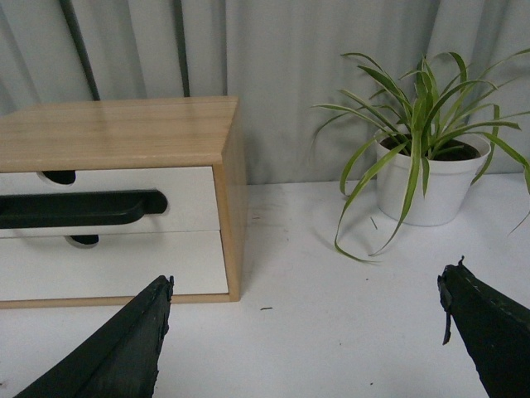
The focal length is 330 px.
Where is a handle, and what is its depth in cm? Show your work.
Pixel: (84, 208)
Edge pixels: (83, 192), (84, 226)
Size in the image = √((84 − 83)² + (226 − 192)²) = 34 px
True size ≈ 3.6 cm
Distance = focal length × true size / size in the image = 330 × 3.6 / 34 = 34.9 cm
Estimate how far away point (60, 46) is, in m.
0.534
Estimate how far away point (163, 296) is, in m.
0.095
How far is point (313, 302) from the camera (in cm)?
43.0
